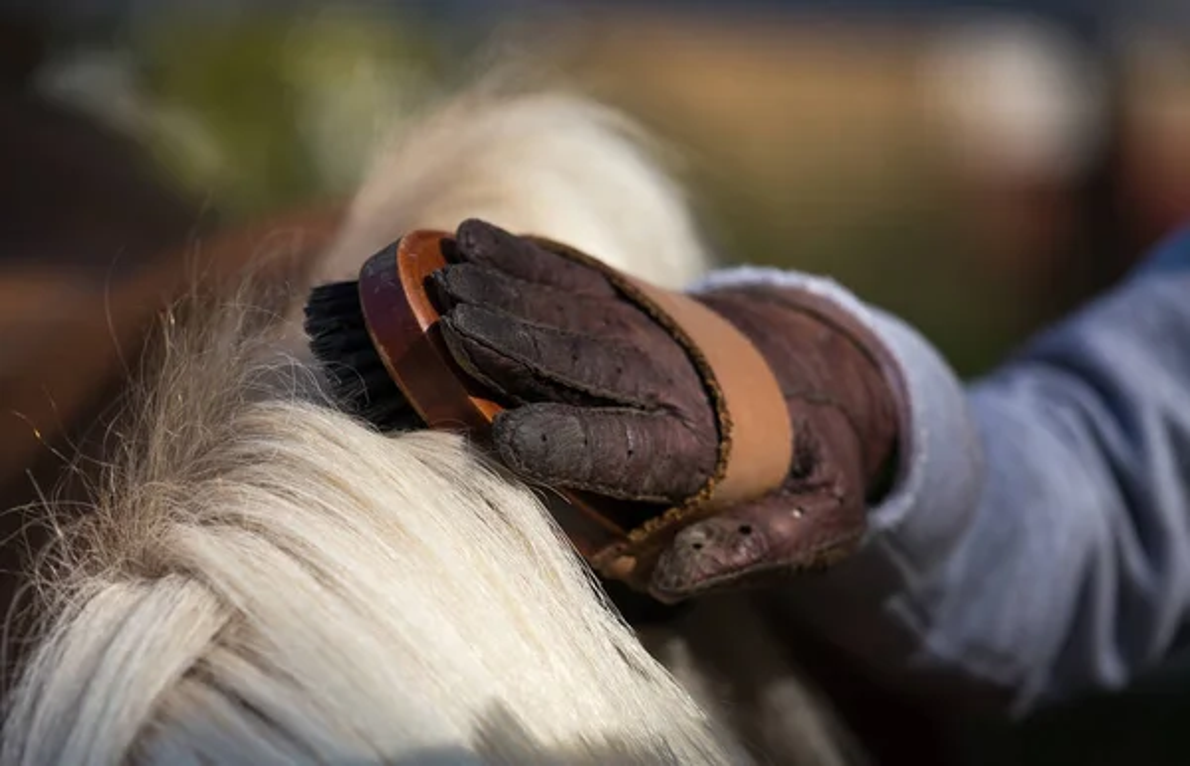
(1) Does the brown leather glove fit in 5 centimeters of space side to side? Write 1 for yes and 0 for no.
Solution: 0
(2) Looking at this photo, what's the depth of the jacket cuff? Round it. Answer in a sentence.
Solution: The depth of the jacket cuff is 87 centimeters.
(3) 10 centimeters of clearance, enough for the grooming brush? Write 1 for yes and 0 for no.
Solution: 1
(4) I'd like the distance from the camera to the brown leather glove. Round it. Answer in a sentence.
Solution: Measured from the camera, the brown leather glove is 73 centimeters away.
